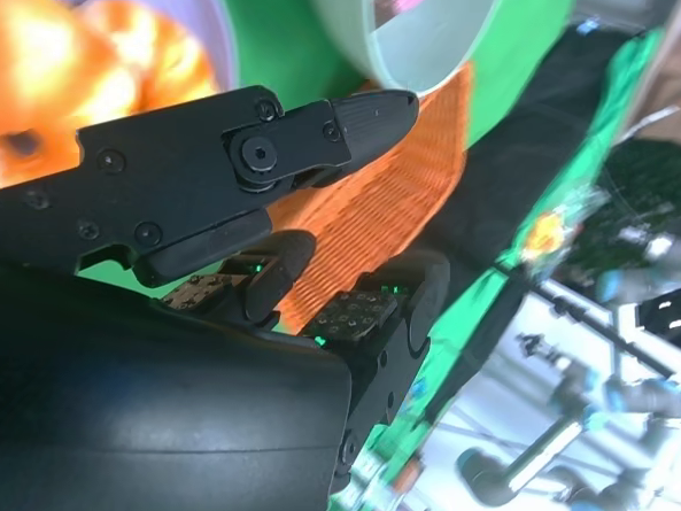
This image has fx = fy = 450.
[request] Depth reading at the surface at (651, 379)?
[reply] 148.9 centimeters
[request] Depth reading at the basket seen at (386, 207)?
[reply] 51.1 centimeters
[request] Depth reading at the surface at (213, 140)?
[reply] 7.9 centimeters
